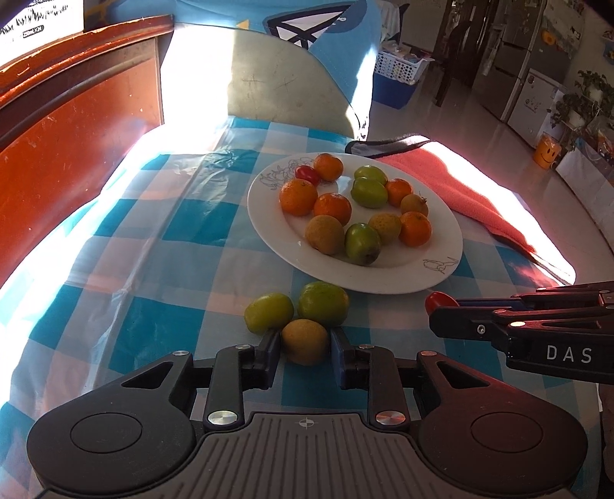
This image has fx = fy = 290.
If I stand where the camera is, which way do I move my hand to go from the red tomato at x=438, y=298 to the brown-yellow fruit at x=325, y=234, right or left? left
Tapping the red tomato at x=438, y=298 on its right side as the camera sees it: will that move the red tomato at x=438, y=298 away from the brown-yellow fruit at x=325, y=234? no
